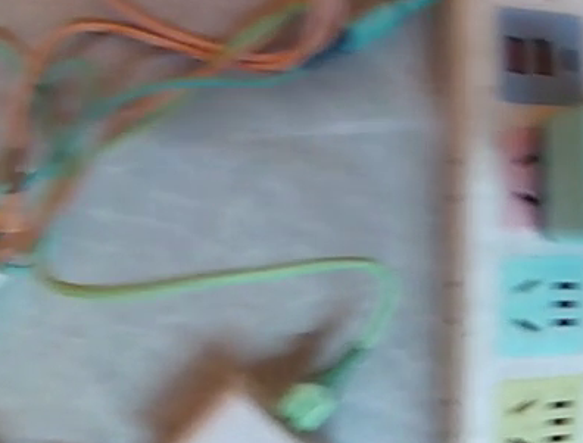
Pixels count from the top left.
The depth of pixel (130,74) is 22.7 cm.
Measured from the camera, pixel (367,334) is 22.5 cm away.
The camera depth at pixel (336,283) is 22.5 cm.
Relative to pixel (530,221), pixel (345,184) is further back by 3.2 cm.
Pixel (239,28) and pixel (345,184) are 7.2 cm apart.
